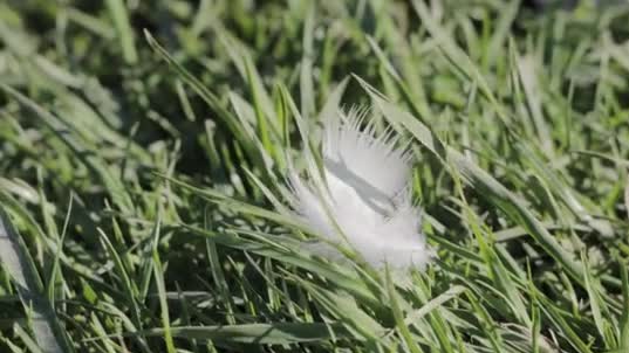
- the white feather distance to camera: 43.8 cm
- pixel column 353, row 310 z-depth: 40.5 cm
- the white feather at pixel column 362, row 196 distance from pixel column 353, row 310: 4.4 cm
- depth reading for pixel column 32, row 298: 42.4 cm
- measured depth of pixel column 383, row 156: 44.5 cm
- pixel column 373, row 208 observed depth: 43.7 cm
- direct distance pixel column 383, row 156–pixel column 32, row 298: 10.3 cm
